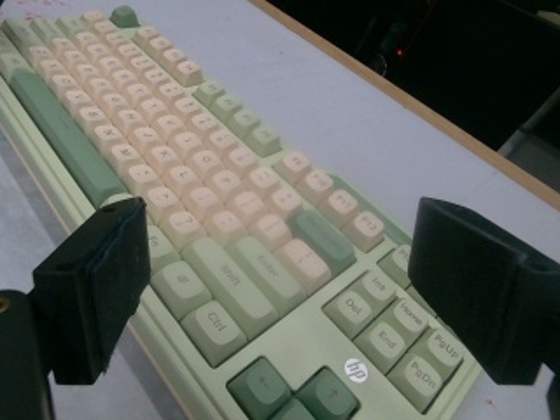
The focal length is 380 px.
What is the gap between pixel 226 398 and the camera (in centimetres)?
13.7

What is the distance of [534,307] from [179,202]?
0.15 metres

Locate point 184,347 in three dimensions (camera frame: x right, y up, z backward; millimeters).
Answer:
(-37, -53, -145)

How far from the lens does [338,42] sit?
166.3cm

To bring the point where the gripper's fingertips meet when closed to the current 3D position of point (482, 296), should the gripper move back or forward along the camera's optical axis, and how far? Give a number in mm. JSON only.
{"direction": "back", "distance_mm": 33}

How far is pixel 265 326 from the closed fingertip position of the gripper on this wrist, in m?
0.06

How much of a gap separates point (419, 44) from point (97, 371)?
203.3 cm

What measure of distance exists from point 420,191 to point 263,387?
24.1 cm

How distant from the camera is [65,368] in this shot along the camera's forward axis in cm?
6.5

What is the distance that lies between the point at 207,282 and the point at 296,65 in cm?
34.0

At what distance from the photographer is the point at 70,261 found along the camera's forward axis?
6.4cm

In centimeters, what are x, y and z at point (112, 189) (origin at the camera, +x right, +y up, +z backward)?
(-8.2, 1.0, -18.1)

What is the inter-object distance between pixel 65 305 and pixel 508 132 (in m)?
1.75

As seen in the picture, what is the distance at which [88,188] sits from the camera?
0.592ft

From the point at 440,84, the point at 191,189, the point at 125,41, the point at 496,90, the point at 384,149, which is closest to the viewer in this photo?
the point at 191,189

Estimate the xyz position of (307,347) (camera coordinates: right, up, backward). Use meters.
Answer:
(0.011, -0.058, -0.161)

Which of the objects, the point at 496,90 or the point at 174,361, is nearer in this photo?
the point at 174,361

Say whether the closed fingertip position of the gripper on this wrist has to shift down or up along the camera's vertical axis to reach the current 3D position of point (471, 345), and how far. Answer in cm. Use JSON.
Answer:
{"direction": "down", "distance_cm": 2.2}

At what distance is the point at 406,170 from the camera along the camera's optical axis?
0.34 metres

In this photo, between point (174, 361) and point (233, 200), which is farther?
point (233, 200)

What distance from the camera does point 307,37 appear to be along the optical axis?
56.9 cm

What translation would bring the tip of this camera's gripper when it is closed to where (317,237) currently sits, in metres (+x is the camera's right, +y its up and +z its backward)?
(0.019, -0.007, -0.083)

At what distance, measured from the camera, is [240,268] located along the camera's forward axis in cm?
17.5

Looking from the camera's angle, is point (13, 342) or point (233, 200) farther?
point (233, 200)

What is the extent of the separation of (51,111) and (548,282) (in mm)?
233

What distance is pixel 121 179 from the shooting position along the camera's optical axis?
192 millimetres

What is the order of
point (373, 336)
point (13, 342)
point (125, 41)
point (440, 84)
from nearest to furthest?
point (13, 342), point (373, 336), point (125, 41), point (440, 84)
